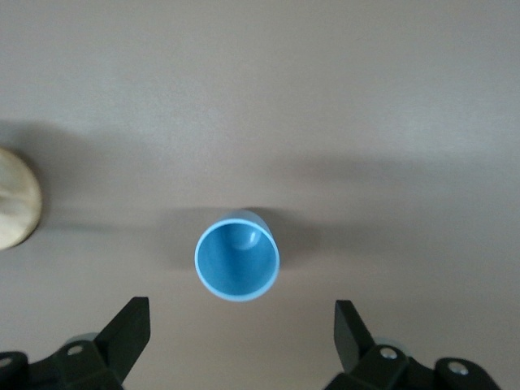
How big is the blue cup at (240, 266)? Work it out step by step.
Real size ≈ 8.3 cm
Edge pixels: (217, 220), (256, 298)
Size in pixels = sqrt((256 - 217)^2 + (298 - 220)^2) = 87 px
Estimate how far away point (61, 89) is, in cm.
35.7
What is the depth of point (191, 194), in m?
0.38
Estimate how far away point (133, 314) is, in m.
0.13
